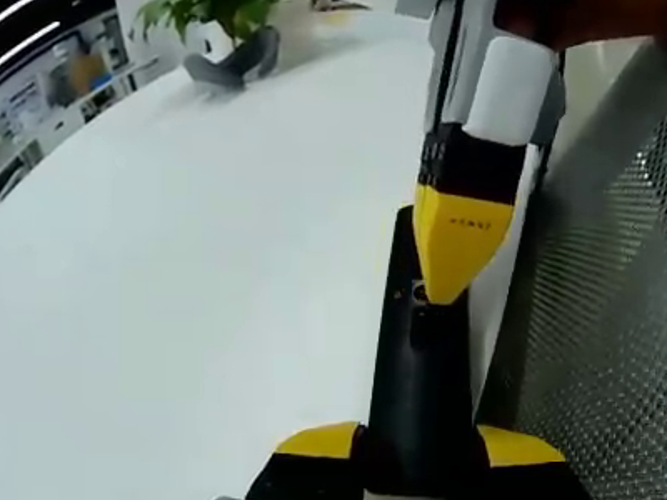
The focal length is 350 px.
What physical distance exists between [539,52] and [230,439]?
0.592ft

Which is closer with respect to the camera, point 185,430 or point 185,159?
point 185,430

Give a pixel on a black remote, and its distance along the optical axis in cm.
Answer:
(422,372), 11.3 cm

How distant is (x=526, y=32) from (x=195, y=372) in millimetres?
198

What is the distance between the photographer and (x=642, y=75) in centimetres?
12.1

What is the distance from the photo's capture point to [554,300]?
14.4 centimetres

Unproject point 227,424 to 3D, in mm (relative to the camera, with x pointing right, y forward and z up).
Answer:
(-53, 145, -78)

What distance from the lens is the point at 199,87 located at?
630mm

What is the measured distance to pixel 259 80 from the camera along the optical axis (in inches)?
21.47

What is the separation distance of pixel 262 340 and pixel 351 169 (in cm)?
15.5

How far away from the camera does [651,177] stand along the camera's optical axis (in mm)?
108

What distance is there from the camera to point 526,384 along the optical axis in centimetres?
12.6

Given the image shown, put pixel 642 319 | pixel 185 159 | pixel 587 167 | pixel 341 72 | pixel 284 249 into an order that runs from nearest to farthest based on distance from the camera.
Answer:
1. pixel 642 319
2. pixel 587 167
3. pixel 284 249
4. pixel 185 159
5. pixel 341 72

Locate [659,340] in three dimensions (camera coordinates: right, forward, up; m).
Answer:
(0.111, 0.080, -0.034)

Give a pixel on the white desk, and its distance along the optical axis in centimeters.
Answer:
(172, 322), 19.7 centimeters

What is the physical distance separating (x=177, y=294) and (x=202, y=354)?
5.5 cm

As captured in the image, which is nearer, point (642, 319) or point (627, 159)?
point (642, 319)

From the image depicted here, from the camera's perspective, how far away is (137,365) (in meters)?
0.179

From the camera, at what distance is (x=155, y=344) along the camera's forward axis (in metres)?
0.188
